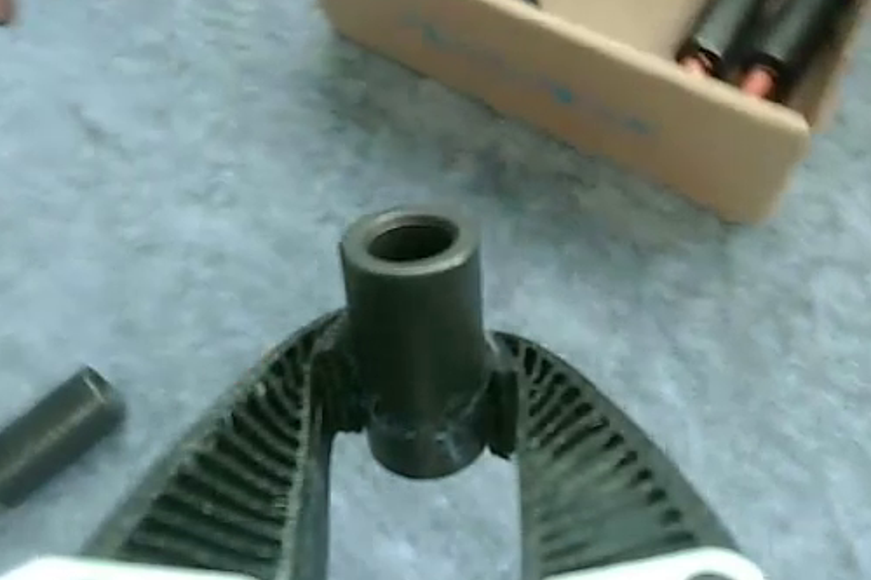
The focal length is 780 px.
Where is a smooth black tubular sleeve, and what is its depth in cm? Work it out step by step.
Position in the image: (79, 411)
Opposite edges: (27, 412), (68, 465)
Apparent size = sqrt((68 - 27)^2 + (465 - 412)^2) = 67 px
Physical size ≈ 1.7 cm
Distance from the camera = focal length * physical size / apparent size = 780 * 1.7 / 67 = 19.8 cm
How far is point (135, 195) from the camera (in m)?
0.245
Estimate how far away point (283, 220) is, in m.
0.238
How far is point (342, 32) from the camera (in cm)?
26.6
